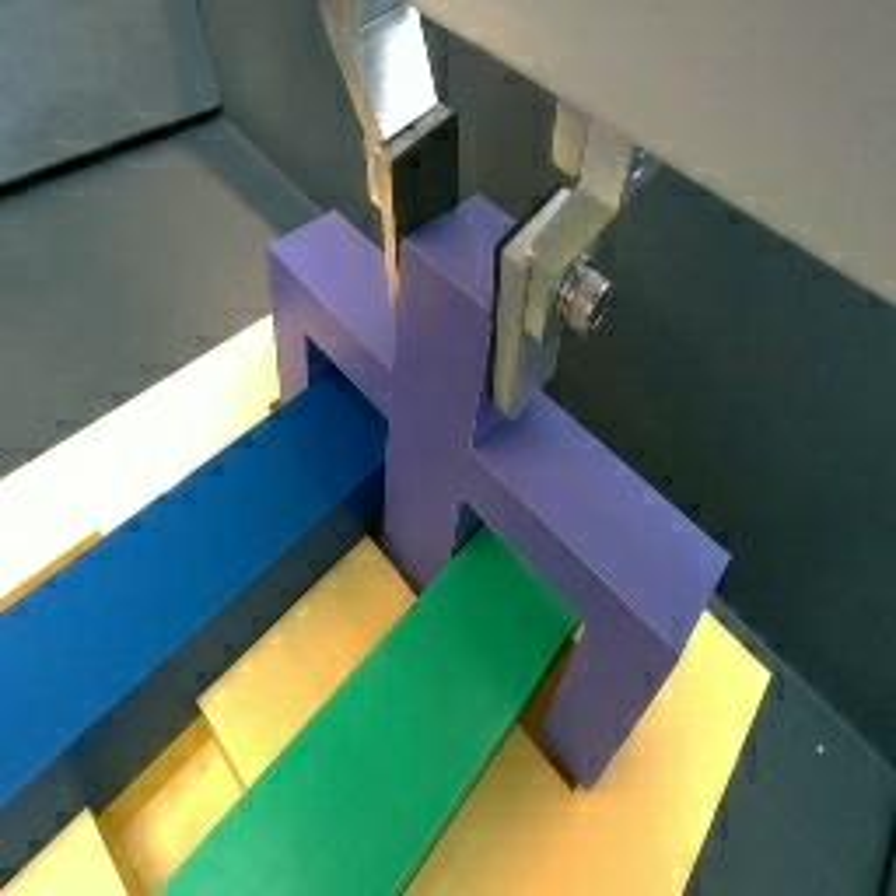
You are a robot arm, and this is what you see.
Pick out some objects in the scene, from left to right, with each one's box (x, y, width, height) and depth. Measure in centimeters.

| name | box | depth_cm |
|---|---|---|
| blue block | [0, 374, 385, 508] | 14.3 |
| wooden block | [0, 318, 280, 277] | 19.9 |
| wooden block | [102, 718, 140, 174] | 17.6 |
| green block | [164, 528, 414, 368] | 13.7 |
| wooden block | [200, 539, 213, 245] | 16.8 |
| wooden block | [410, 616, 360, 280] | 16.6 |

